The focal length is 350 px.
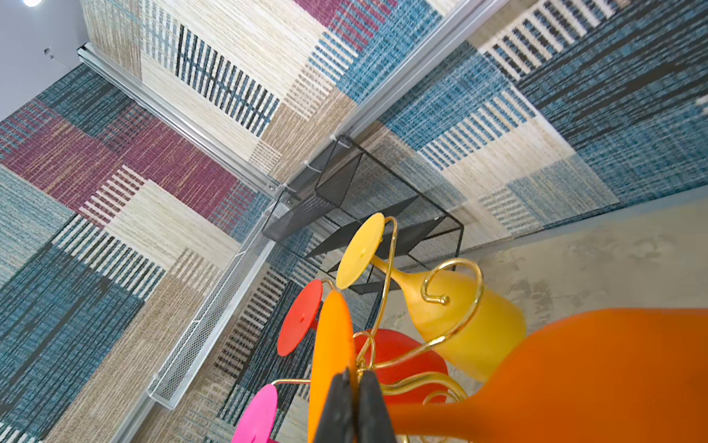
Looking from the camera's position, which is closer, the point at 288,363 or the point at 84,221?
the point at 84,221

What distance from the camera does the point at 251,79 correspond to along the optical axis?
67.0cm

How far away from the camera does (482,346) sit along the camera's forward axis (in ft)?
1.072

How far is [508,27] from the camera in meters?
0.430

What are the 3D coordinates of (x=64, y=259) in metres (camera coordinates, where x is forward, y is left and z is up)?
(0.717, 0.580, -0.067)

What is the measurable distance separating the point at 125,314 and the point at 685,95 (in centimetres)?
98.3

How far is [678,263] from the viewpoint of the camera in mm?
437

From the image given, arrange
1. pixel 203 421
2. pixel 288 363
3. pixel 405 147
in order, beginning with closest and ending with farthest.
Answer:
pixel 405 147 → pixel 203 421 → pixel 288 363

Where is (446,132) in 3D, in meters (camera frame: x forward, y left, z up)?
(0.601, -0.159, 0.145)

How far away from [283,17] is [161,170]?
509 mm

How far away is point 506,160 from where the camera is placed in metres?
0.593

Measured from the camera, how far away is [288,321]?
15.07 inches

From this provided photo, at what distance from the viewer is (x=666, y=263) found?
1.475ft

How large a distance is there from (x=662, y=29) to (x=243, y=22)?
0.565 metres

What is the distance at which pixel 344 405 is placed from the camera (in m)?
0.082

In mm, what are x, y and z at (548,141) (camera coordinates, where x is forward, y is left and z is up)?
(532, -295, 116)

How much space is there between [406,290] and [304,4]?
412mm

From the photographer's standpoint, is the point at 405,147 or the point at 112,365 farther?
the point at 112,365

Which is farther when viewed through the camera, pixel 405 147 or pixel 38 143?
pixel 38 143

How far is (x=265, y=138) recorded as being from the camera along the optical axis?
811 millimetres

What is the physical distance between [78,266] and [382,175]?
2.114 ft

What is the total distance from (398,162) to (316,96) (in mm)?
201

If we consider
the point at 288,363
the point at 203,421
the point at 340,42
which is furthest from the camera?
the point at 288,363
